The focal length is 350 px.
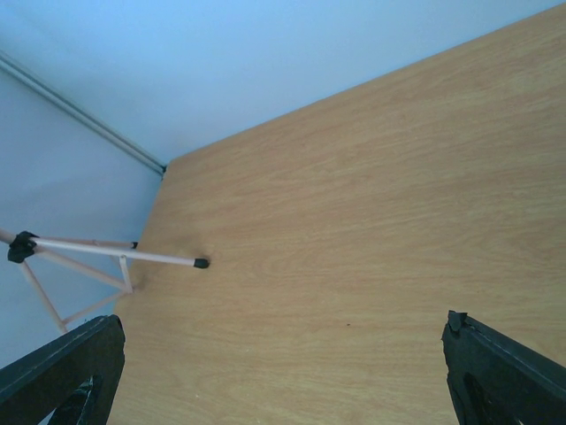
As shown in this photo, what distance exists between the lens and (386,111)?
59.7cm

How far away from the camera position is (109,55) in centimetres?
71.9

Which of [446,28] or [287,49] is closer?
[446,28]

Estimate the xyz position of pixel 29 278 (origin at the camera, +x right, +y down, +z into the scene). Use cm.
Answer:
(-45.8, 12.5, 62.7)

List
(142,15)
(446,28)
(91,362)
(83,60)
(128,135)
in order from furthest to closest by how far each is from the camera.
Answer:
1. (128,135)
2. (83,60)
3. (142,15)
4. (446,28)
5. (91,362)

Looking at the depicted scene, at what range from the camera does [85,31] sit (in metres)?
0.675

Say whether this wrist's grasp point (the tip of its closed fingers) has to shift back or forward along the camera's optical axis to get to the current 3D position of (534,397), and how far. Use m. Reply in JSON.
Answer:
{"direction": "back", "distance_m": 0.034}

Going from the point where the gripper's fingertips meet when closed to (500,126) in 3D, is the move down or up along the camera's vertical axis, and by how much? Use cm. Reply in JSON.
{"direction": "up", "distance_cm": 14.5}

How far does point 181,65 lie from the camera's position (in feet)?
2.327

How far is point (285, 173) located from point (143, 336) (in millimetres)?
437

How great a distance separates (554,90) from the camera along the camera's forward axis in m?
0.435

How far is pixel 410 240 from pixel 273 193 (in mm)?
291

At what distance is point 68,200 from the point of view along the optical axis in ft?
2.809

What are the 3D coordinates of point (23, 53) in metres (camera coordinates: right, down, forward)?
(-0.565, -0.343, 0.756)

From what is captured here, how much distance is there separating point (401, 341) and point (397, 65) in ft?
1.556

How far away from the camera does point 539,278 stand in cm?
35.3

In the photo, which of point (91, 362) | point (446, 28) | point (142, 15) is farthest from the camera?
point (142, 15)

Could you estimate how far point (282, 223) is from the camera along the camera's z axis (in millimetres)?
618

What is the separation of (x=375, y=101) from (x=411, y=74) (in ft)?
0.240

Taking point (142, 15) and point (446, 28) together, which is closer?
point (446, 28)

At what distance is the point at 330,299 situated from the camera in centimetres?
48.7

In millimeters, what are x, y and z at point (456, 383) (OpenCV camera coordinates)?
(45, 44, 87)

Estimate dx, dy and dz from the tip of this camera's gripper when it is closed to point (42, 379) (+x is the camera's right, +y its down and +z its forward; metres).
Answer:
(-0.045, -0.002, -0.031)

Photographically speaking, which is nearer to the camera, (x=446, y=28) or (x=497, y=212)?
(x=497, y=212)

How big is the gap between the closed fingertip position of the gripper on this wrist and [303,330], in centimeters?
41.8

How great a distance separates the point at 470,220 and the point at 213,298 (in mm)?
437

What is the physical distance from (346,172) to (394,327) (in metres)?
0.265
